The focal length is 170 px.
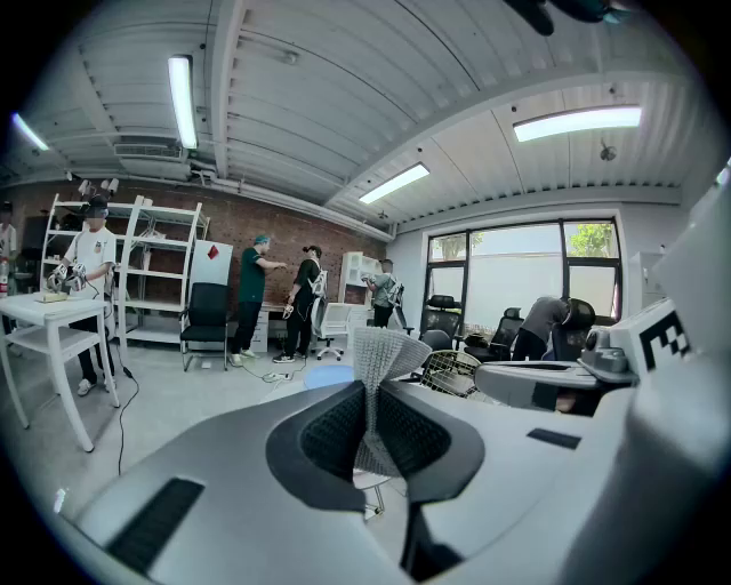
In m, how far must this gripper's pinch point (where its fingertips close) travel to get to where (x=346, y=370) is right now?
0.644

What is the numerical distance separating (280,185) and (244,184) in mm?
703

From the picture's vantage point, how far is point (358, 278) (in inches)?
136.75

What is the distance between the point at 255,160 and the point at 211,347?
8.937 feet

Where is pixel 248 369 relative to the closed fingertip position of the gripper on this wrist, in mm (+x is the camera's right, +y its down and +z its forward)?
(-1384, 795, 1558)

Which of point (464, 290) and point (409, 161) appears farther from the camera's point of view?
point (464, 290)

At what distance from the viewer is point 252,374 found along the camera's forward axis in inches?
63.07

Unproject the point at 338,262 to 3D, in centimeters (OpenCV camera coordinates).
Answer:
(-60.1, -69.3, 346.3)

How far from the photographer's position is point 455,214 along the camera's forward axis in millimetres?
2743

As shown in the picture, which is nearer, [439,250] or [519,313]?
[519,313]

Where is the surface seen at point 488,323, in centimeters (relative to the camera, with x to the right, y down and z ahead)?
(199.7, 46.4, 251.7)

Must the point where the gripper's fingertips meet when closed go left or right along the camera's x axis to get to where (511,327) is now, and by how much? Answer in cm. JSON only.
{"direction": "right", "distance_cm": 188.6}

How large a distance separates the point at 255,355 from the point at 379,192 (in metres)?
2.786

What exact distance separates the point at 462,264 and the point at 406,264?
117.3 centimetres

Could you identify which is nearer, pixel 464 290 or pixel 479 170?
pixel 479 170

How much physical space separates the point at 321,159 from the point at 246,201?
4.849 feet

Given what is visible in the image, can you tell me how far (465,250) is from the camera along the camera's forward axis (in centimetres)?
290.7

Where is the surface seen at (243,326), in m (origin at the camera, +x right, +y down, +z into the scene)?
(-1.483, 0.361, 1.790)

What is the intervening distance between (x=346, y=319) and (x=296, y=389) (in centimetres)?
205.6

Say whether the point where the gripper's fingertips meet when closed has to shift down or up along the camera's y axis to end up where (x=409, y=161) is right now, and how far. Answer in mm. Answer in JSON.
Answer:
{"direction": "up", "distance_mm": 1781}

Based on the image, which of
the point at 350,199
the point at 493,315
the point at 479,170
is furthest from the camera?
the point at 350,199

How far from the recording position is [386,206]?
10.183 feet

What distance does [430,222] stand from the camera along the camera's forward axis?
10.332 feet

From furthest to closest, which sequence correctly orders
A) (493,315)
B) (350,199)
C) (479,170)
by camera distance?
(350,199) → (493,315) → (479,170)

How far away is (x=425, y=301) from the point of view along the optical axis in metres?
3.493

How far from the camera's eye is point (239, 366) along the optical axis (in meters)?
1.683

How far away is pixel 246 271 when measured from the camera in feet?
5.876
